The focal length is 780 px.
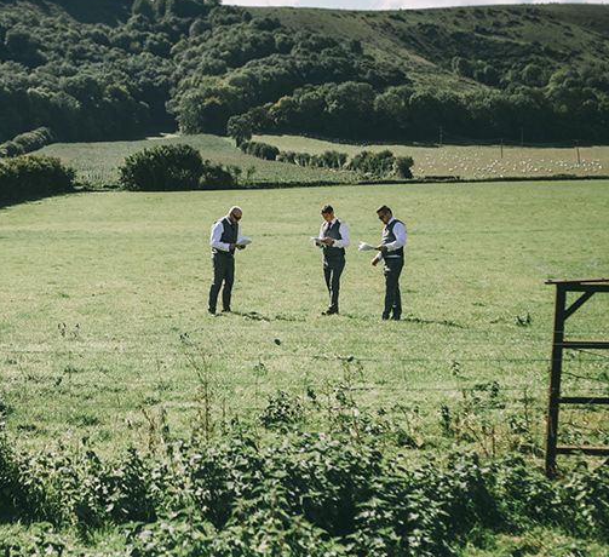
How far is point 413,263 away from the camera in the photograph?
35135mm

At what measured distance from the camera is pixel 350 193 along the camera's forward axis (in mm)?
78132

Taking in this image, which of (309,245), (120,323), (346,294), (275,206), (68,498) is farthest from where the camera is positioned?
(275,206)

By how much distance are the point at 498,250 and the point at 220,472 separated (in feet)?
114

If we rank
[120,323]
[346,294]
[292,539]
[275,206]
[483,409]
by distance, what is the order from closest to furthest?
[292,539]
[483,409]
[120,323]
[346,294]
[275,206]

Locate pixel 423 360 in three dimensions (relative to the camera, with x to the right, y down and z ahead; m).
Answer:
(2.20, 1.51, 14.46)

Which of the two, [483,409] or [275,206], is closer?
[483,409]

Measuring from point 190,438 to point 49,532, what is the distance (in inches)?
88.0

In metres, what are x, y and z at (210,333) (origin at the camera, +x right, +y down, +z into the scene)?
(-2.13, 1.23, 17.78)

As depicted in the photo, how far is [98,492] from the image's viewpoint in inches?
297

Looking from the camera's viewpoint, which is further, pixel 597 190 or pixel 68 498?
pixel 597 190

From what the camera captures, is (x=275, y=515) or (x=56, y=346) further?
(x=56, y=346)

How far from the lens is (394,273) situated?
1886cm

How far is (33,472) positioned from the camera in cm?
794

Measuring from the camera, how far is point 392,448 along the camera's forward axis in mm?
9137

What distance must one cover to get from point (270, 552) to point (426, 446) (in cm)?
364

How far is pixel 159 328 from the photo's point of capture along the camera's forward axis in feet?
61.8

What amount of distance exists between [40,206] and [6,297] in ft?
165

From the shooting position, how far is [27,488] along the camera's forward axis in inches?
310

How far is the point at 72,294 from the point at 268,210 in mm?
42555

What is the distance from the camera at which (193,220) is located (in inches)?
2439

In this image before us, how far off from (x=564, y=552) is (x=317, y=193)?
7330cm

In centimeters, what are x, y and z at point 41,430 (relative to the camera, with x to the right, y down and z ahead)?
(-346, 199, 1054)
